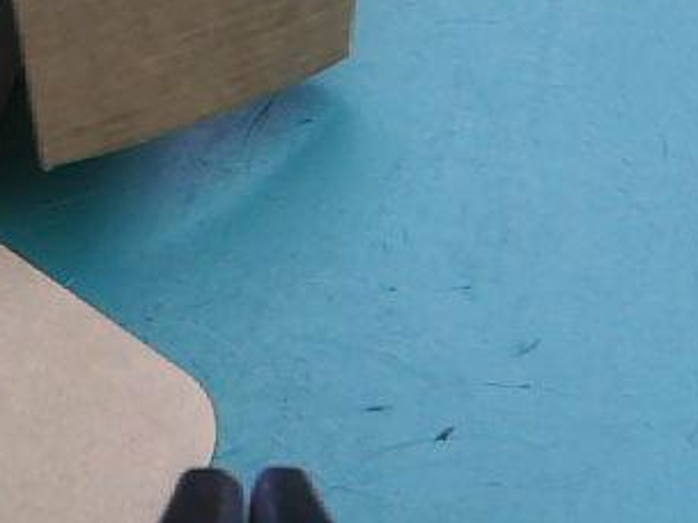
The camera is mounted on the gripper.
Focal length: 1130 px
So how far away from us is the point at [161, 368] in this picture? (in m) Close to 0.308 m.
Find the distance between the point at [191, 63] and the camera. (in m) Depth: 0.268 m.
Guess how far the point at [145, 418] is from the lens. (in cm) Roughly 30.2 cm.
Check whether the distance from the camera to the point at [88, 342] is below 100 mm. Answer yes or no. No
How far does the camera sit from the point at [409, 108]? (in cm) That's 34.0 cm.
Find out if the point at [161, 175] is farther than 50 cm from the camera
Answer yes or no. No
